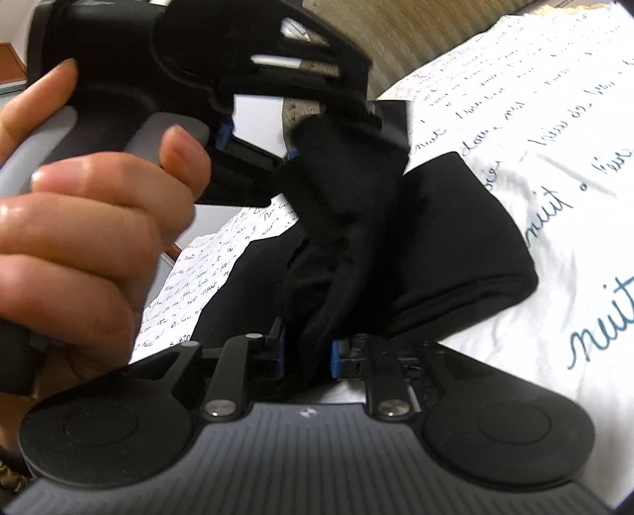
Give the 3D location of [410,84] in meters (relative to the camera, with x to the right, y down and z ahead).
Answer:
(0.232, -0.407, 0.573)

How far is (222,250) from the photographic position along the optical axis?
2.003 ft

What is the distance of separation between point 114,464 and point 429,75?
0.727 m

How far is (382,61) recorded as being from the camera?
83.7 cm

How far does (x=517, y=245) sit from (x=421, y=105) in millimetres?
388

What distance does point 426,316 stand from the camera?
0.120 meters

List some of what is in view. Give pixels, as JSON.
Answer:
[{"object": "sheet", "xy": [555, 138]}, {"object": "pants", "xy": [349, 237]}]

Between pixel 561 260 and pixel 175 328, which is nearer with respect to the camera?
pixel 561 260

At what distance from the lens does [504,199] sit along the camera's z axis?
0.132m

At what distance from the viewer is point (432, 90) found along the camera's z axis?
0.425 m

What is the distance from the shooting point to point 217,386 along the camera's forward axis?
6.5 centimetres

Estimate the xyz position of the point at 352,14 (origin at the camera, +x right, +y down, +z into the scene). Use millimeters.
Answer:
(142, -845, 752)

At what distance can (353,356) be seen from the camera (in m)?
0.097

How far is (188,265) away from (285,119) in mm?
627

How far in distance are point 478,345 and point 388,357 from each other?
0.138 ft

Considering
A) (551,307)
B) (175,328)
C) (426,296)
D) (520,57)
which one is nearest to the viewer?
(551,307)

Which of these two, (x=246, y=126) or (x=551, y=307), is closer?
(x=551, y=307)

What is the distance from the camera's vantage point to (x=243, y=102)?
1010 millimetres
